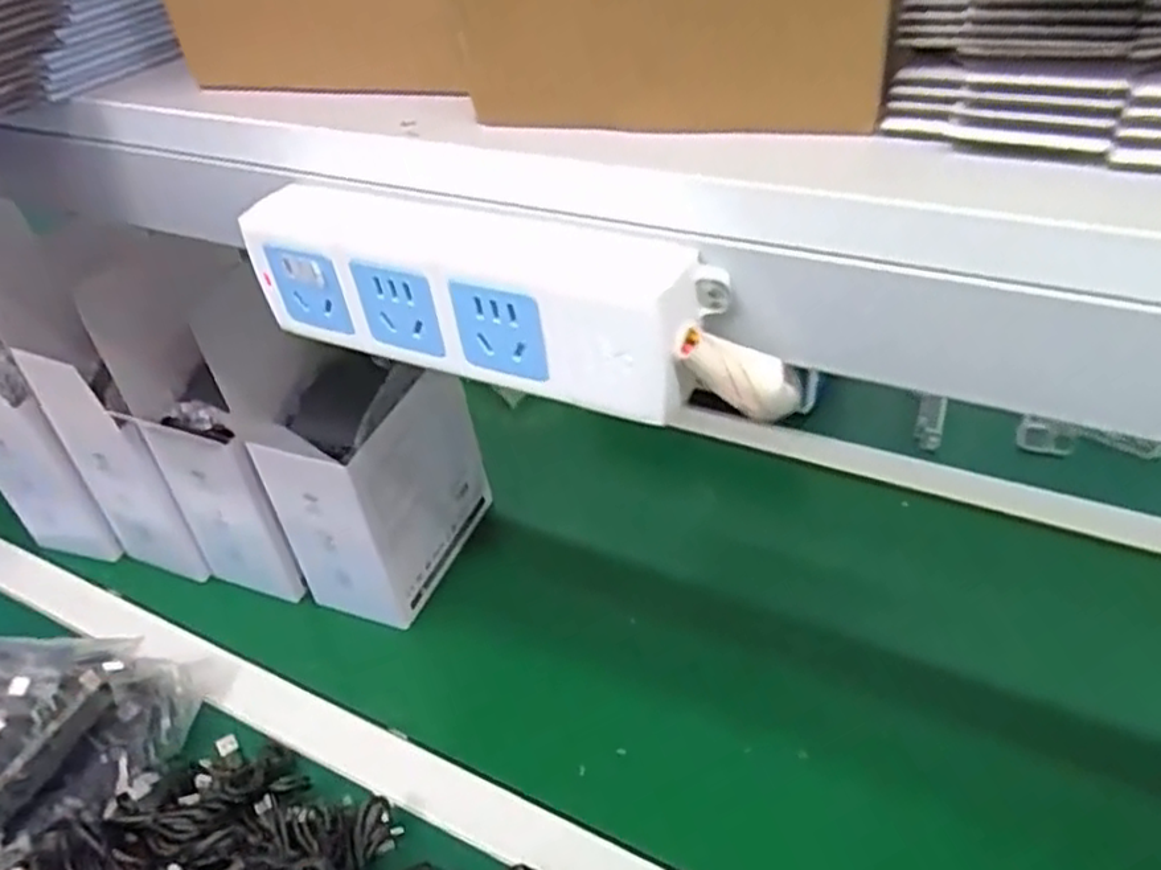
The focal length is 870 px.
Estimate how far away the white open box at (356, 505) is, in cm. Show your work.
Edges: (326, 366), (429, 598)
True size ≈ 21.5 cm
Size in the image = √((429 − 326)² + (598 − 366)²) = 254 px
Depth = focal length × true size ÷ size in the image = 870 × 21.5 ÷ 254 = 73.6 cm
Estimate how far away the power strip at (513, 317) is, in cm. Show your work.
Edges: (239, 224), (682, 336)
True size ≈ 15.8 cm
Size in the image = √((682 − 239)² + (336 − 224)²) = 457 px
Depth = focal length × true size ÷ size in the image = 870 × 15.8 ÷ 457 = 30.1 cm
